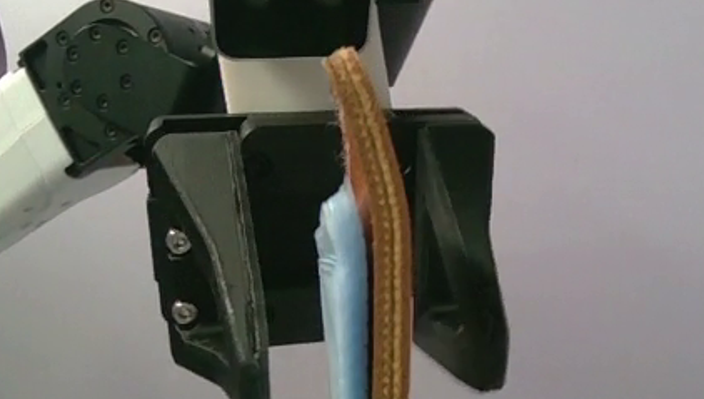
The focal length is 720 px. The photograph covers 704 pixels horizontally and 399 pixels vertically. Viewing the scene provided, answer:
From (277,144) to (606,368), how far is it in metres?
0.673

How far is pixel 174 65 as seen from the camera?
279 mm

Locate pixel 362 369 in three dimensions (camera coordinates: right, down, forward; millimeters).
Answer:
(1, 16, 68)

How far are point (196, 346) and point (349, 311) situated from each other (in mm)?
137

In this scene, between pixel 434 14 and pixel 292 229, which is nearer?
pixel 292 229

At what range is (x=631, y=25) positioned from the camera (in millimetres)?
731

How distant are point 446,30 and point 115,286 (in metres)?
0.409

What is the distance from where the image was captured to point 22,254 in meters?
0.688

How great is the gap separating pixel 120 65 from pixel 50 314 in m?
0.483

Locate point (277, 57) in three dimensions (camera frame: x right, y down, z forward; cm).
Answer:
(-2.1, -3.9, 20.3)

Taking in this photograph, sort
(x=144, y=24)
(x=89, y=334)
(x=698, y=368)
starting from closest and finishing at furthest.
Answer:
(x=144, y=24) → (x=89, y=334) → (x=698, y=368)

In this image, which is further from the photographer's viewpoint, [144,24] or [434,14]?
[434,14]

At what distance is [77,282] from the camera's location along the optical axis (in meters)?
0.695

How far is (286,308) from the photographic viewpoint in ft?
0.697

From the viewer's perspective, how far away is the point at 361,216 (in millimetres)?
70

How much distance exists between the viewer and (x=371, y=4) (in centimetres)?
19.7

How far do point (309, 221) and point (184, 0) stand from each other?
1.739ft

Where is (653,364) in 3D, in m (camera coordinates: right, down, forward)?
(0.332, 0.182, 0.774)

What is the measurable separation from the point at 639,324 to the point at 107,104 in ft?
2.138

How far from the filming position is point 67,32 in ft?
0.976

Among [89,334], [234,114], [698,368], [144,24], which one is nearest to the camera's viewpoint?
[234,114]

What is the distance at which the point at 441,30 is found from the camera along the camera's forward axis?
2.329 ft

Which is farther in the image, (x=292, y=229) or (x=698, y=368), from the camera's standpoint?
(x=698, y=368)
